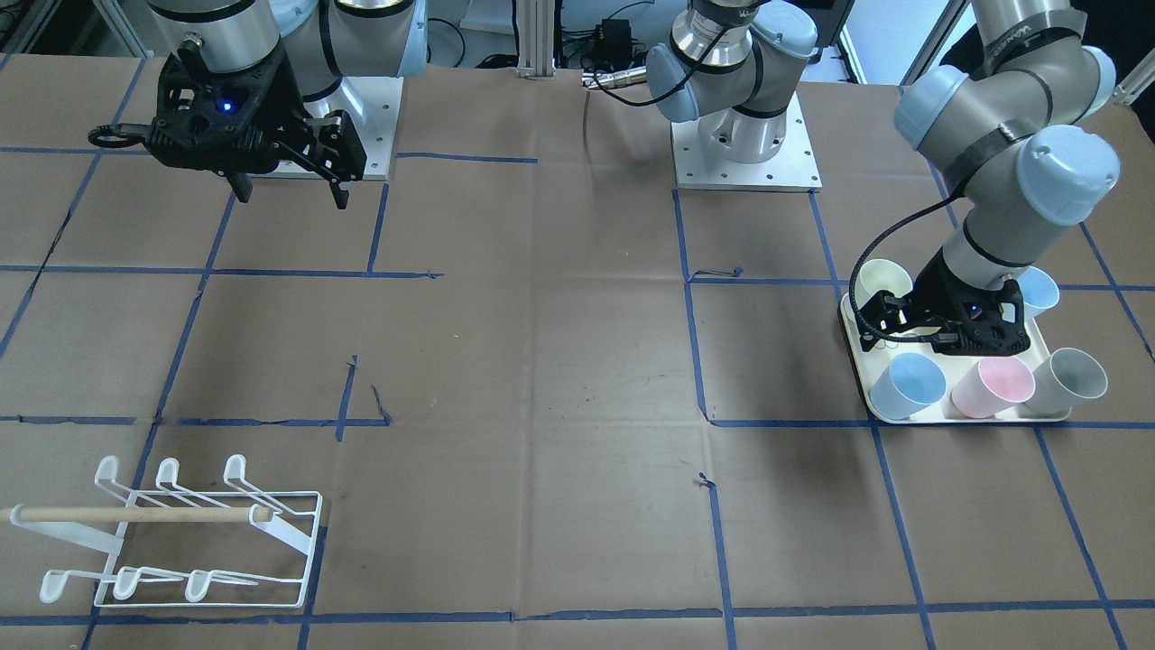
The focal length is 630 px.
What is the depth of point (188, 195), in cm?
102.2
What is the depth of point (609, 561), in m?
0.770
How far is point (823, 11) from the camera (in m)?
2.055
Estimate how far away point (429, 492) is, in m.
0.801
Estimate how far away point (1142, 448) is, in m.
0.875
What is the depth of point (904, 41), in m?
2.532
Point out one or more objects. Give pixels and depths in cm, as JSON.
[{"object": "aluminium frame post", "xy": [535, 18], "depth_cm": 109.0}, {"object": "grey plastic cup", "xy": [1071, 376], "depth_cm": 87.9}, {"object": "white wire cup rack", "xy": [224, 565], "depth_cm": 74.5}]
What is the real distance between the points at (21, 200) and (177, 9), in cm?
85.8
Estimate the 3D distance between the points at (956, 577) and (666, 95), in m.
0.754
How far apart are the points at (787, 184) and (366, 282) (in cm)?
71.5
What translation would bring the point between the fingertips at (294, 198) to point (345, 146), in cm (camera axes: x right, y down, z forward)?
7.7, -2.8, -7.4
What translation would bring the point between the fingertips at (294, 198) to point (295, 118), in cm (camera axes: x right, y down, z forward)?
4.6, -4.4, -9.9
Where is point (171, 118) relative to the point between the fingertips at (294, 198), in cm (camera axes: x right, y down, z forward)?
-0.4, -1.8, -17.7
